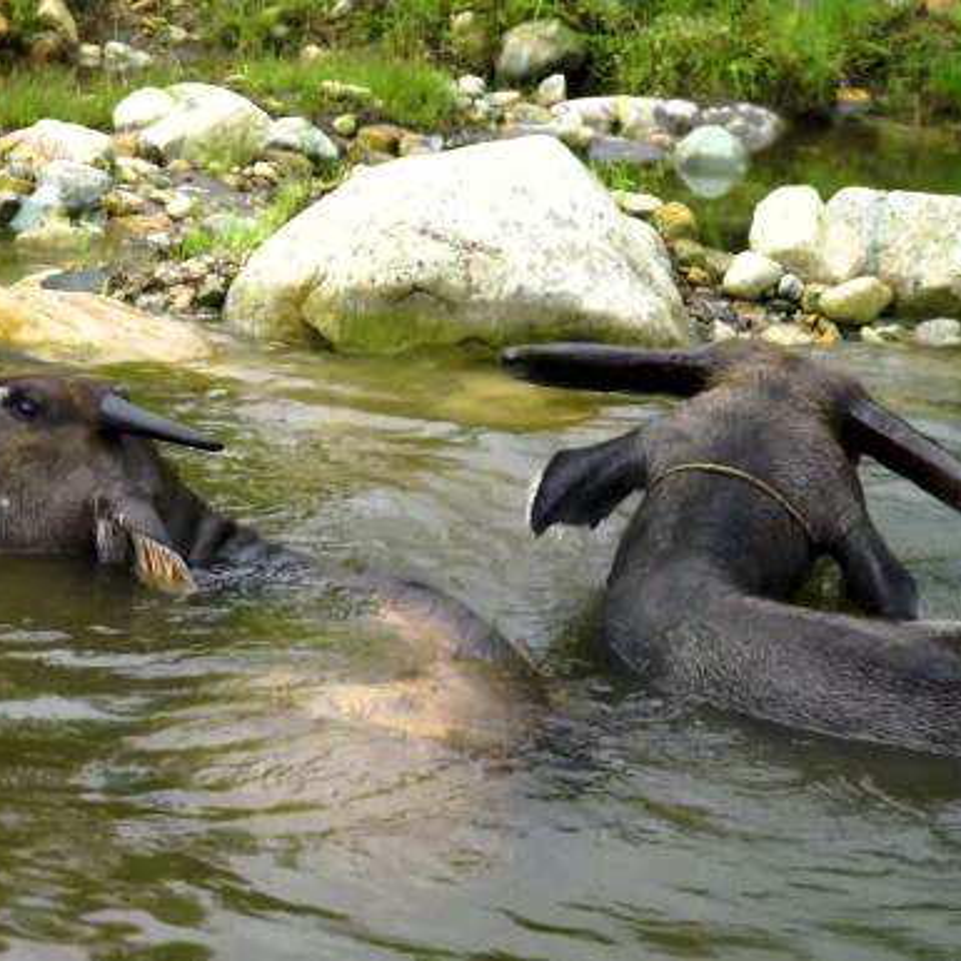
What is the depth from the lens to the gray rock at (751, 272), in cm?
1132.8
